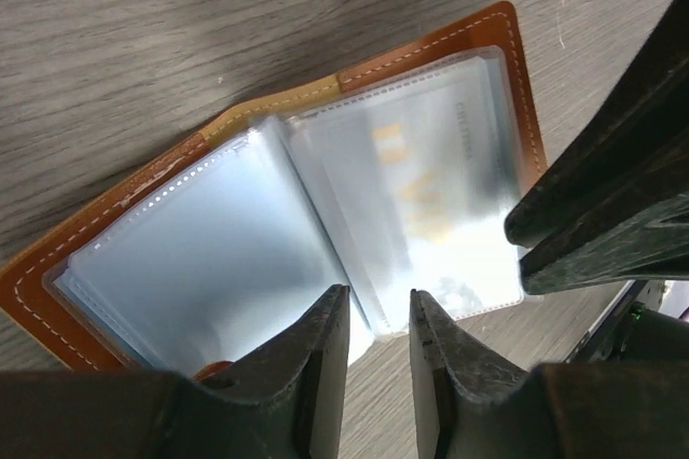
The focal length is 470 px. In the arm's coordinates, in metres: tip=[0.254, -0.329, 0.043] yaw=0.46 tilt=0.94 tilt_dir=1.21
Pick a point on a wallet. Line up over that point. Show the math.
Wallet: pixel (288, 205)
Where the gripper would land: (359, 286)
Gap right in the image ≈ -0.022 m
Gap up in the image ≈ 0.030 m
Image right, in the arm's axes = (cos(yaw), sin(yaw)) = (cos(0.46), sin(0.46)) = (0.896, 0.444)
Image up, in the arm's axes = (-sin(yaw), cos(yaw)) = (-0.444, 0.896)
Move = gap right * image right + gap up * image up = -0.022 * (0.896, 0.444) + 0.030 * (-0.444, 0.896) = (-0.033, 0.017) m
Target = tip + move = (0.254, -0.329) + (-0.033, 0.017) = (0.221, -0.312) m
Distance to move = sqrt((-0.033)^2 + 0.017^2) = 0.037 m
Lined up already (within 0.02 m)? 0.037 >= 0.02, so no
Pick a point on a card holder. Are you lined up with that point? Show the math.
Card holder: pixel (24, 293)
Where the gripper would land: (359, 286)
Gap right in the image ≈ -0.086 m
Gap up in the image ≈ 0.020 m
Image right, in the arm's axes = (cos(yaw), sin(yaw)) = (cos(0.46), sin(0.46)) = (0.896, 0.444)
Image up, in the arm's axes = (-sin(yaw), cos(yaw)) = (-0.444, 0.896)
Move = gap right * image right + gap up * image up = -0.086 * (0.896, 0.444) + 0.020 * (-0.444, 0.896) = (-0.086, -0.020) m
Target = tip + move = (0.254, -0.329) + (-0.086, -0.020) = (0.168, -0.349) m
Distance to move = sqrt((-0.086)^2 + (-0.020)^2) = 0.088 m
Lined up (within 0.02 m)? 0.088 >= 0.02, so no
